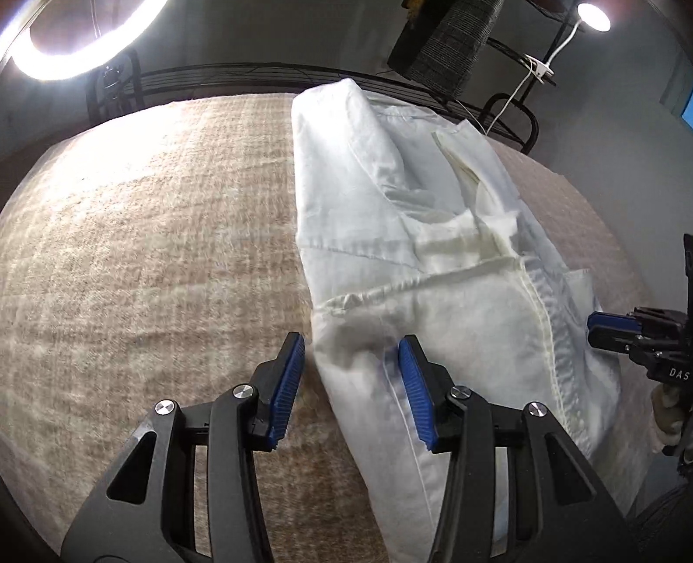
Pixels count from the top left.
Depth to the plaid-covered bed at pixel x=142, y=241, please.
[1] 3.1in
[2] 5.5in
[2]
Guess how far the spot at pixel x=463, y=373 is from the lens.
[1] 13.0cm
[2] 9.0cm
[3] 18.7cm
[1]
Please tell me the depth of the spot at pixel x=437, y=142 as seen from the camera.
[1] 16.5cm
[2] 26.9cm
[2]
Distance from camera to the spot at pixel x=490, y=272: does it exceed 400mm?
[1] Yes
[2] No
[2]
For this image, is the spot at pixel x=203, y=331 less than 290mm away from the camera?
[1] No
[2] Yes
[2]
